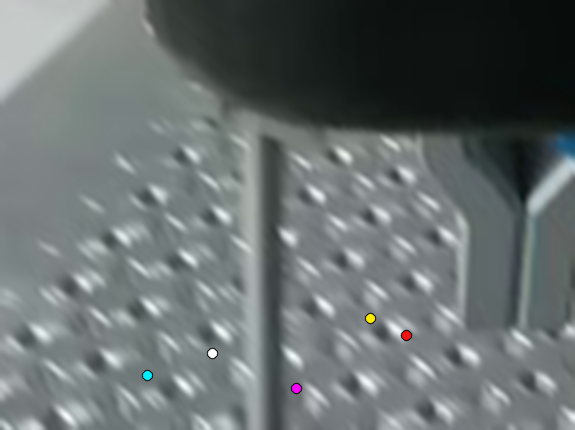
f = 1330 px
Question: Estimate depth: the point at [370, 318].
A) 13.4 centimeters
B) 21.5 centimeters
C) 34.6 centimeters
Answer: C) 34.6 centimeters

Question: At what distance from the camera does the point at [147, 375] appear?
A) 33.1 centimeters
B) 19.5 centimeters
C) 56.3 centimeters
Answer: A) 33.1 centimeters

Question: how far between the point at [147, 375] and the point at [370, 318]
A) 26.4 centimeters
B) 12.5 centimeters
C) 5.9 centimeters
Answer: C) 5.9 centimeters

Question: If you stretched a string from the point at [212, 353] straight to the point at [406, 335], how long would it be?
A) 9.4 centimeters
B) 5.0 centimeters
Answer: B) 5.0 centimeters

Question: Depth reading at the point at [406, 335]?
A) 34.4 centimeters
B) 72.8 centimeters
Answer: A) 34.4 centimeters

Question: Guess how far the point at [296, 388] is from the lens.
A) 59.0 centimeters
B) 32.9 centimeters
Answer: B) 32.9 centimeters

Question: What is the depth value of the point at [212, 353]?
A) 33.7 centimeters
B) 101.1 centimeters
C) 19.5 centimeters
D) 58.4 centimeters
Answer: A) 33.7 centimeters

